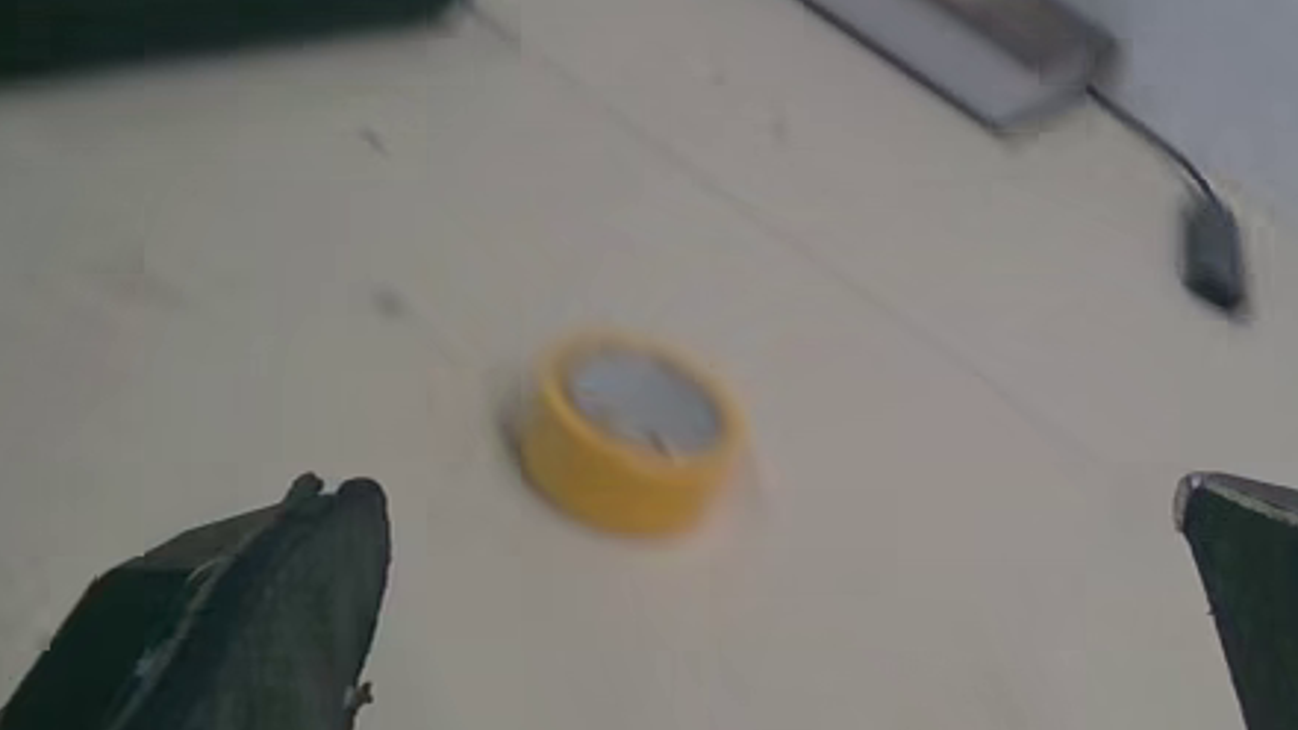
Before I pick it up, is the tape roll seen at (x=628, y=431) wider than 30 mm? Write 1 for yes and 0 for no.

1

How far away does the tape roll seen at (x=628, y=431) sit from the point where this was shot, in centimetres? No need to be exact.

24 cm.

